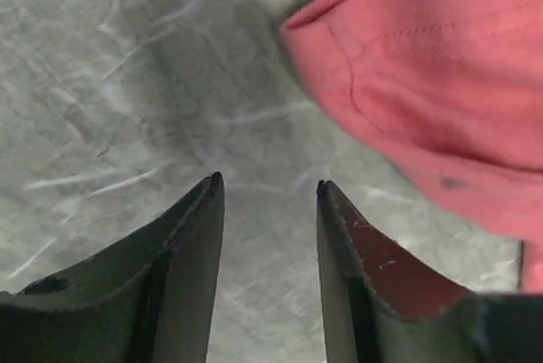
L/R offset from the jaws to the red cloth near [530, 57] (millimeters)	right 81
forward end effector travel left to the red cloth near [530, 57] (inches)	1.7
